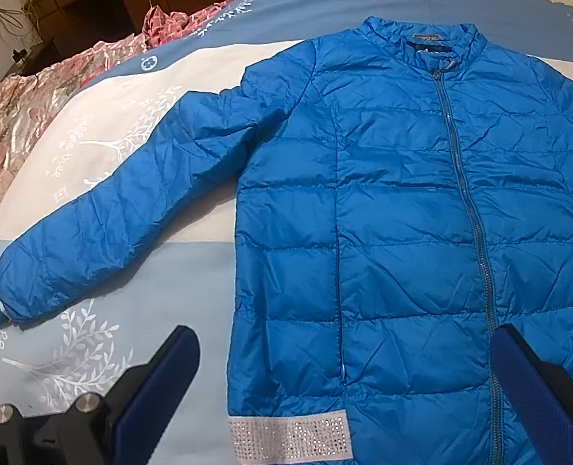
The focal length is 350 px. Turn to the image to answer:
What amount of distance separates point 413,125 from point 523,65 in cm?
23.2

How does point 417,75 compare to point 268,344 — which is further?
point 417,75

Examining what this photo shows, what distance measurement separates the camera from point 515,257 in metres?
0.257

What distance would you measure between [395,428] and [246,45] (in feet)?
1.794

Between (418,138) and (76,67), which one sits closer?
(418,138)

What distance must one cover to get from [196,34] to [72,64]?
1.244 meters

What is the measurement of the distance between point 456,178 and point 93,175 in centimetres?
47.4

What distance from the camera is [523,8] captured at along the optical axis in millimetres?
493

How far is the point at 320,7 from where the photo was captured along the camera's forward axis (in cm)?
53.6

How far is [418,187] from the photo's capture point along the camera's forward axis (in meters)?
0.315

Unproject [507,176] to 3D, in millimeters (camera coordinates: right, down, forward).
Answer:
(220, -58, 301)

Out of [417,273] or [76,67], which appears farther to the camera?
[76,67]

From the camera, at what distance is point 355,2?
1.742ft

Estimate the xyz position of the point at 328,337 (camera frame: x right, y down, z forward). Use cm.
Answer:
(3.2, 8.4, 27.1)

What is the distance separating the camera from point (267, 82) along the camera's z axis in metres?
0.417

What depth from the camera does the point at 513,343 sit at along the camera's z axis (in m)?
0.087

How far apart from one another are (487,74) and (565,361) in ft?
1.227

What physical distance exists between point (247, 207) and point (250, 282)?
77 millimetres

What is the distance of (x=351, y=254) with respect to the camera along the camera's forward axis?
29.3 centimetres

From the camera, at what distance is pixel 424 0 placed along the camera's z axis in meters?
0.516

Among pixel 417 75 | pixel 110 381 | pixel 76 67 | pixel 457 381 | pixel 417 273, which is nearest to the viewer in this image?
pixel 457 381

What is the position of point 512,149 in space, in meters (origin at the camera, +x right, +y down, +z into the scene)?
(0.249, -0.095, 0.328)

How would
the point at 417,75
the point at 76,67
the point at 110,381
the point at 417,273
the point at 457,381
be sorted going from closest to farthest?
the point at 457,381
the point at 417,273
the point at 110,381
the point at 417,75
the point at 76,67
